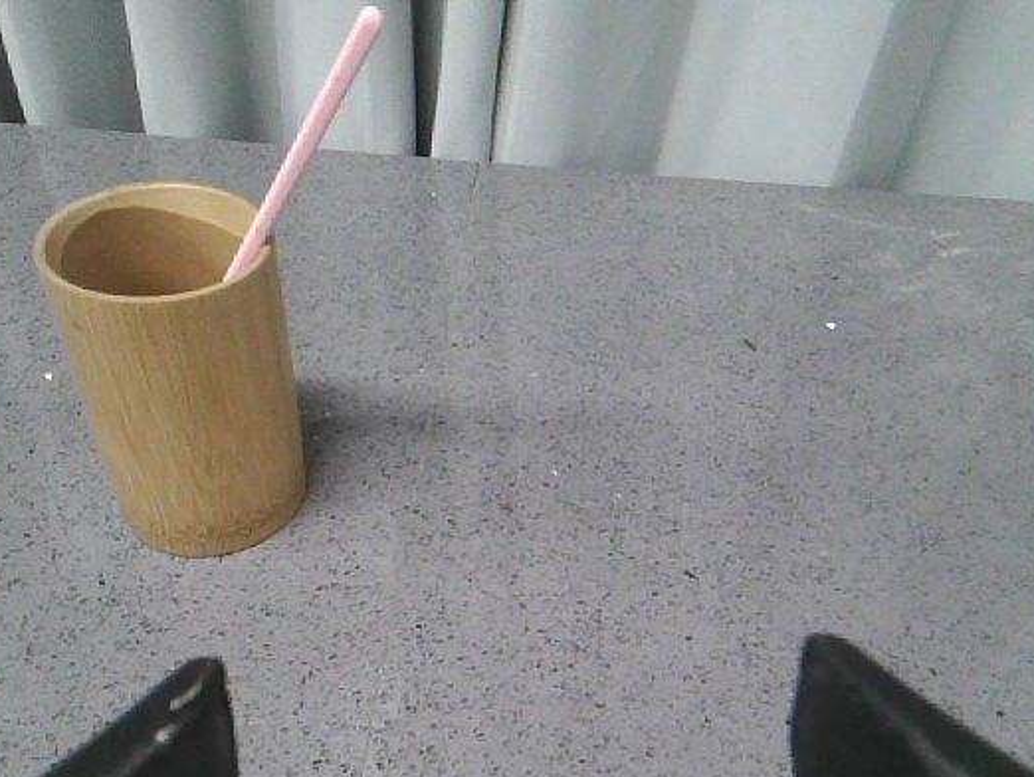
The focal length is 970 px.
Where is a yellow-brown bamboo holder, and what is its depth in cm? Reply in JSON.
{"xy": [181, 351], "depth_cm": 33.1}
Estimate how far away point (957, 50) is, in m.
0.650
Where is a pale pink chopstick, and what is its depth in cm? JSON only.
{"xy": [329, 88], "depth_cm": 30.4}
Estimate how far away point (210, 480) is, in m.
0.376
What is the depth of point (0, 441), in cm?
45.2
